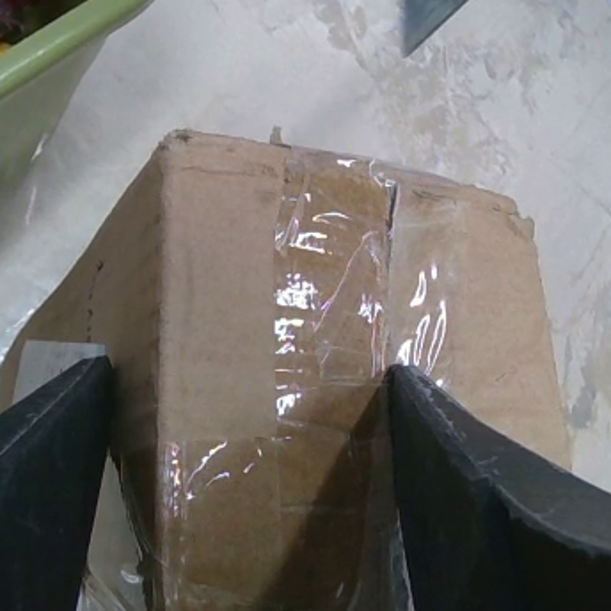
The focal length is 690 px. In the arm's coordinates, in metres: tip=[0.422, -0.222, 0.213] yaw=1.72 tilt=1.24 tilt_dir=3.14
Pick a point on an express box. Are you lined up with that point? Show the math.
Express box: pixel (240, 293)
Going straight down, the gripper lands at: (248, 377)
Offset right in the picture ≈ -0.011 m
Offset up in the picture ≈ 0.011 m
Picture right, in the arm's axes = (cos(yaw), sin(yaw)) = (cos(1.72), sin(1.72)) = (-0.149, 0.989)
Picture up, in the arm's axes = (-sin(yaw), cos(yaw)) = (-0.989, -0.149)
Move = offset right × picture right + offset up × picture up = -0.011 × (-0.149, 0.989) + 0.011 × (-0.989, -0.149) = (-0.009, -0.013) m
Goal = tip + move = (0.422, -0.222) + (-0.009, -0.013) = (0.413, -0.235) m
Distance to move = √((-0.009)² + (-0.013)²) = 0.016 m
Lined up (within 0.02 m)? 0.016 < 0.02, so yes
